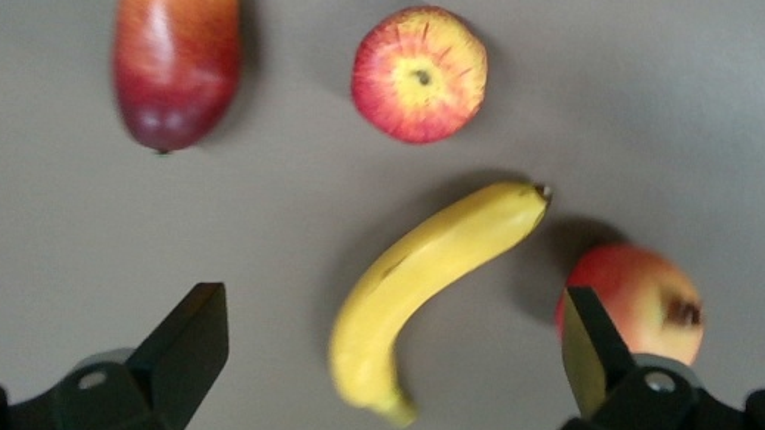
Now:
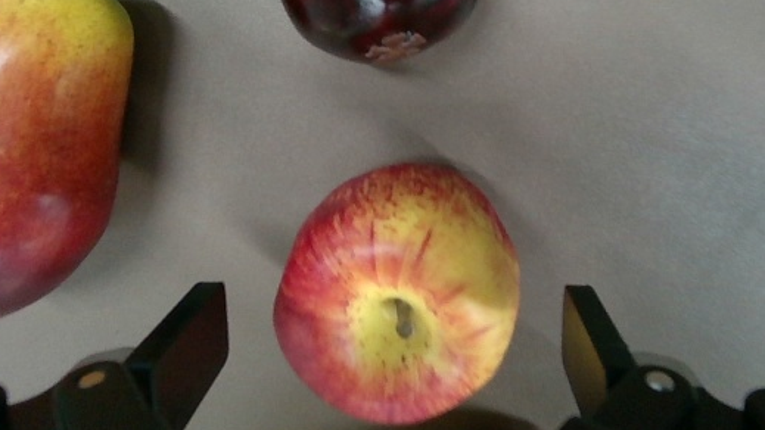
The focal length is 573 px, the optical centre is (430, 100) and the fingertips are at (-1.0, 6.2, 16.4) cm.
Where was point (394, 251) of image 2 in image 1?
[410, 37]
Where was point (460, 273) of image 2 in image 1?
[447, 41]
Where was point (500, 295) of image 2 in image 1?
[472, 52]
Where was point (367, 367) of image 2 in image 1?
[408, 106]
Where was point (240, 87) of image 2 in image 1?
out of view
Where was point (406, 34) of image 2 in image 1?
out of view
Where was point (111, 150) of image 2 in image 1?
[236, 33]
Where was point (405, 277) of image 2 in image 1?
[419, 50]
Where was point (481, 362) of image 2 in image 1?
[469, 92]
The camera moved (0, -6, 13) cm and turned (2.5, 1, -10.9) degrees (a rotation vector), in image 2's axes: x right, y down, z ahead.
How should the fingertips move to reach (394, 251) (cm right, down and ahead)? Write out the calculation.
Match in image 1: (410, 37)
Lens distortion: small
Corrected for the turn = (410, 37) rotated by (-2.5, -1, 10.9) degrees = (410, 58)
Shift in y = 58 - 251 = -193 px
Pixels from centre = 58 - 100 = -42 px
Depth = (focal length · move down - pixels from centre · move ahead) / shift = (573 · (-6) - (-42) · 13) / (-193) = (-3438 - (-546)) / (-193) = -2892 / (-193) = 15.0 cm
Right of the camera = (x - centre x) · depth / focal length = (394 - 430) · 15.0 / 573 = -0.9 cm
Down from the camera = (y - centre y) · depth / focal length = (251 - 100) · 15.0 / 573 = 4.0 cm
Offset = (right, down, depth) - fingertips = (-0.9, 4.0, 15.0) - (-1.0, 6.2, 16.4) = (0.1, -2.2, -1.4) cm
Would closing now pinch that exact spot? no
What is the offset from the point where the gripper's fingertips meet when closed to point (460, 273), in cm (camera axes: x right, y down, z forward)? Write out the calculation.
Match in image 1: (447, 41)
Lens distortion: small
Corrected for the turn = (447, 41) rotated by (-2.5, -1, 10.9) degrees = (445, 69)
Shift in y = 69 - 273 = -204 px
Pixels from centre = 69 - 100 = -31 px
Depth = (focal length · move down - pixels from centre · move ahead) / shift = (573 · (-6) - (-31) · 13) / (-204) = (-3438 - (-403)) / (-204) = -3035 / (-204) = 14.9 cm
Right of the camera = (x - centre x) · depth / focal length = (460 - 430) · 14.9 / 573 = 0.8 cm
Down from the camera = (y - centre y) · depth / focal length = (273 - 100) · 14.9 / 573 = 4.5 cm
Offset = (right, down, depth) - fingertips = (0.8, 4.5, 14.9) - (-1.0, 6.2, 16.4) = (1.8, -1.7, -1.5) cm
Would closing now pinch that exact spot? no
